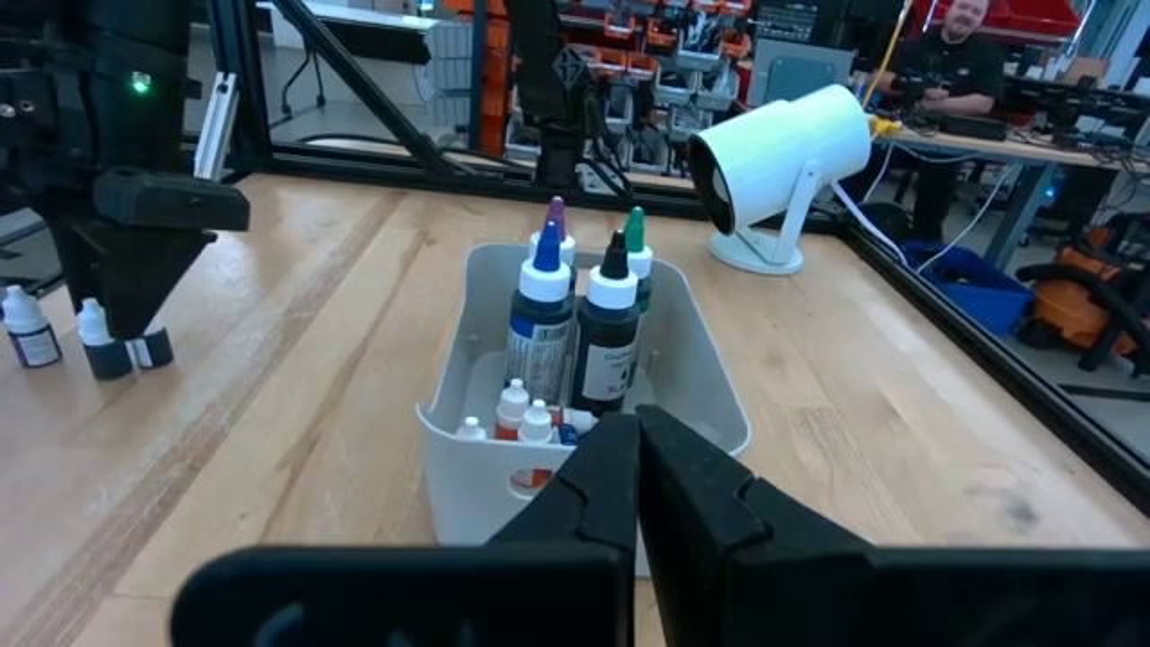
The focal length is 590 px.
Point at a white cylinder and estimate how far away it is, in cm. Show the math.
Pixel: (748, 153)
Edge pixels: (762, 109), (795, 184)
Apparent size = sqrt((795 - 762)**2 + (184 - 109)**2) = 82 px
Actual size ~ 8.0 cm
Distance = focal length * actual size / apparent size = 590 * 8.0 / 82 = 57.6 cm
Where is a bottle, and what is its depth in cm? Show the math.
Pixel: (29, 329)
Edge pixels: (11, 287), (44, 365)
Apparent size = sqrt((44 - 11)**2 + (365 - 287)**2) = 85 px
Actual size ~ 4.8 cm
Distance = focal length * actual size / apparent size = 590 * 4.8 / 85 = 33.3 cm
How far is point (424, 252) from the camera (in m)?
0.549
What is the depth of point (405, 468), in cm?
31.3
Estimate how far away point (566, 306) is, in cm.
32.7
